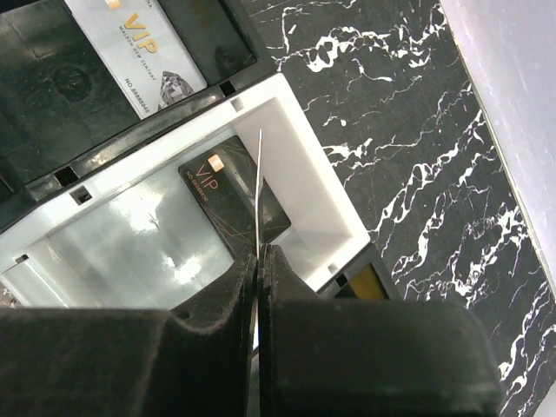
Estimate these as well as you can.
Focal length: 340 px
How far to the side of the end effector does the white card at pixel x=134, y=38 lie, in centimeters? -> 8.6 cm to the left
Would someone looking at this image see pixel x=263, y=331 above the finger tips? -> no
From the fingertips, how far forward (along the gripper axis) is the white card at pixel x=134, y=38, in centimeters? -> 15.4 cm
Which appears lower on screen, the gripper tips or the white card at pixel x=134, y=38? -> the gripper tips
